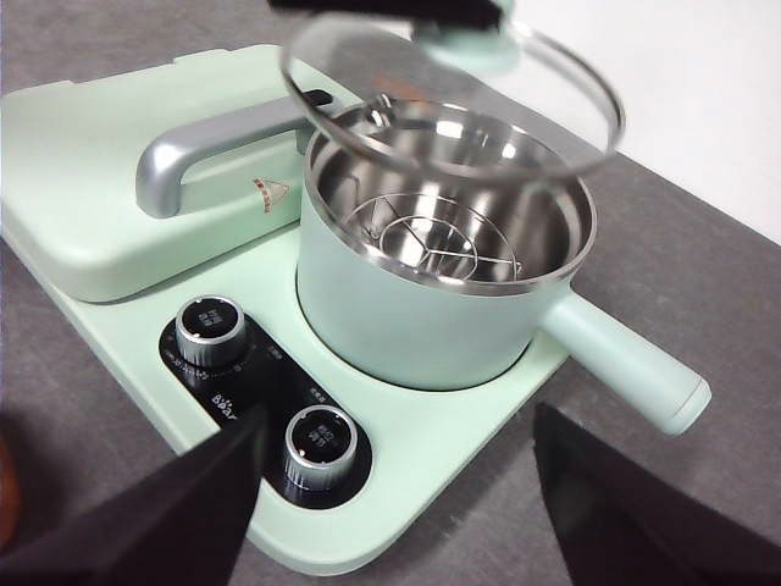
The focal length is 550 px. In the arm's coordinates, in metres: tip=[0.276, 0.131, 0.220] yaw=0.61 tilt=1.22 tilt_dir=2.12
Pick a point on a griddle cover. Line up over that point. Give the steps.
Griddle cover: pixel (110, 183)
Going straight down, the gripper lands: below the picture
Offset right in the picture ≈ -0.152 m
Offset up in the picture ≈ 0.198 m
Picture right, in the arm's axes = (cos(yaw), sin(yaw)) = (cos(0.61), sin(0.61)) = (0.820, 0.573)
Picture up, in the arm's axes = (-sin(yaw), cos(yaw)) = (-0.573, 0.820)
Move = offset right × picture right + offset up × picture up = -0.152 × (0.820, 0.573) + 0.198 × (-0.573, 0.820) = (-0.238, 0.075) m
New position = tip + move = (0.276, 0.131) + (-0.238, 0.075) = (0.038, 0.206) m
Distance to move = √((-0.238)² + 0.075²) = 0.250 m
Lined up to begin with (within 0.02 m)? 0.250 ≥ 0.02, so no
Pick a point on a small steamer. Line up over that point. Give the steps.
Small steamer: pixel (426, 294)
Going straight down, the gripper lands: below the picture
Offset right in the picture ≈ 0.021 m
Offset up in the picture ≈ 0.110 m
Picture right, in the arm's axes = (cos(yaw), sin(yaw)) = (cos(0.61), sin(0.61)) = (0.820, 0.573)
Picture up, in the arm's axes = (-sin(yaw), cos(yaw)) = (-0.573, 0.820)
Move = offset right × picture right + offset up × picture up = 0.021 × (0.820, 0.573) + 0.110 × (-0.573, 0.820) = (-0.046, 0.102) m
New position = tip + move = (0.276, 0.131) + (-0.046, 0.102) = (0.230, 0.233) m
Distance to move = √((-0.046)² + 0.102²) = 0.112 m
Lined up to begin with (within 0.02 m)? 0.112 ≥ 0.02, so no
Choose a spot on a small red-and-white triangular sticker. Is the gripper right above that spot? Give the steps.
Small red-and-white triangular sticker: pixel (270, 191)
Going straight down, the gripper lands: below the picture
Offset right in the picture ≈ -0.067 m
Offset up in the picture ≈ 0.221 m
Picture right, in the arm's axes = (cos(yaw), sin(yaw)) = (cos(0.61), sin(0.61)) = (0.820, 0.573)
Picture up, in the arm's axes = (-sin(yaw), cos(yaw)) = (-0.573, 0.820)
Move = offset right × picture right + offset up × picture up = -0.067 × (0.820, 0.573) + 0.221 × (-0.573, 0.820) = (-0.182, 0.143) m
New position = tip + move = (0.276, 0.131) + (-0.182, 0.143) = (0.094, 0.274) m
Distance to move = √((-0.182)² + 0.143²) = 0.231 m
Lined up (within 0.02 m)? 0.231 ≥ 0.02, so no
